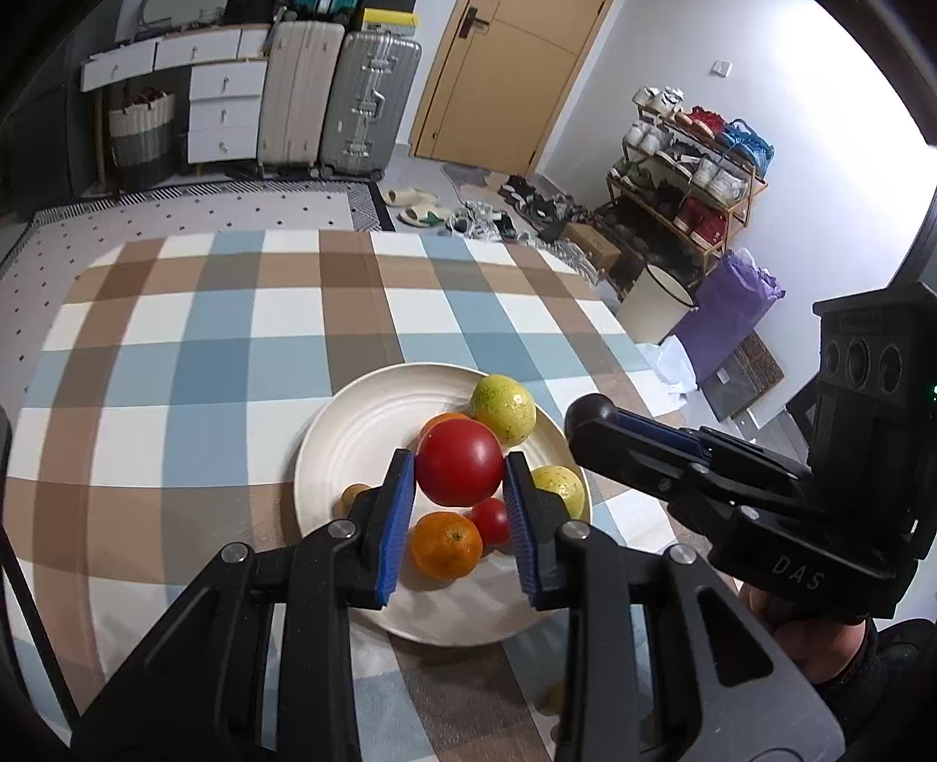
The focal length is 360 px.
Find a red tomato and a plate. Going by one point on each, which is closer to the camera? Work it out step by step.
Red tomato: at (460, 461), depth ~ 11.4 cm
Plate: at (379, 414), depth ~ 24.9 cm
Depths: 11.4 < 24.9
Closer: red tomato
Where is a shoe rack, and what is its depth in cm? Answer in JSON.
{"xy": [739, 213], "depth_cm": 104.9}
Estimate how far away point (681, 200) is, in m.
1.201
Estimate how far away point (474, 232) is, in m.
1.240
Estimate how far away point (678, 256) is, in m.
1.335
